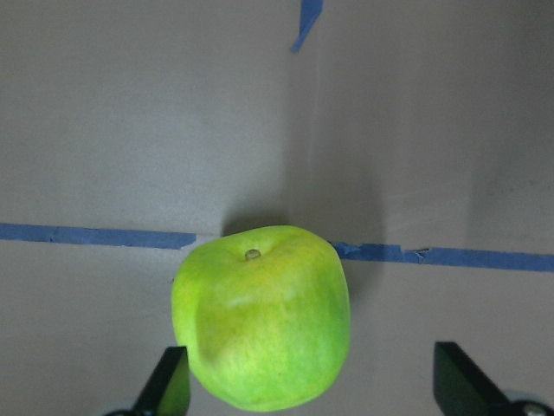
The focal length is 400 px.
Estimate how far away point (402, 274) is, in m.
0.216
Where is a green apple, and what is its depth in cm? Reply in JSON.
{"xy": [260, 305], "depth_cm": 15.2}
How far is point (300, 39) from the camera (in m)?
0.187
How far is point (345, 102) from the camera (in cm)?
19.3
